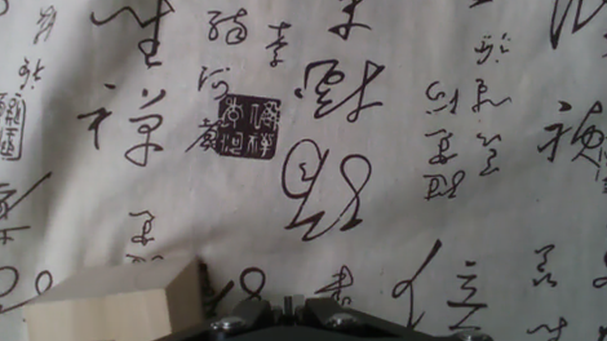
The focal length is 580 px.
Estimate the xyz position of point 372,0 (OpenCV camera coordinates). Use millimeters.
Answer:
(33, -82, 279)

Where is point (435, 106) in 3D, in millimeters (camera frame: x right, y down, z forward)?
(64, -31, 282)

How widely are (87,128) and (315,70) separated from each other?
0.116 m

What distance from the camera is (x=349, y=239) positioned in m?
0.288

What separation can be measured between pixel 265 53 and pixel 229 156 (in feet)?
0.176

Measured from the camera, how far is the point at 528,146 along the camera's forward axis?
0.928 feet

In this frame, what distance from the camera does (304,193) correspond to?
28.6 centimetres

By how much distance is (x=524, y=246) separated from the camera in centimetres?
28.7

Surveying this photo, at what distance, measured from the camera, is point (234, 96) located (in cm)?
28.4

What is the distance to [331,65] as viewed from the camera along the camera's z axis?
28.2 centimetres

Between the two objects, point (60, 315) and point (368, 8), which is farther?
point (368, 8)

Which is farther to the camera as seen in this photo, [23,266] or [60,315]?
[23,266]

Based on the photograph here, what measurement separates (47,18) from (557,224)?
0.871 feet

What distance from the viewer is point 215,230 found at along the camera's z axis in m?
0.289

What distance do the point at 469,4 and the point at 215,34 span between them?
12.4cm

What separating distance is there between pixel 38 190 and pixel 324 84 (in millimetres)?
151

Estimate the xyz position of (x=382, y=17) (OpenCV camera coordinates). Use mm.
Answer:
(38, -74, 279)

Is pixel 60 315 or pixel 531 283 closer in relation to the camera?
pixel 60 315

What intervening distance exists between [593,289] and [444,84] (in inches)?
4.83

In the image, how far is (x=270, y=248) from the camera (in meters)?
0.289

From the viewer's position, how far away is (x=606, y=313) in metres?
0.289
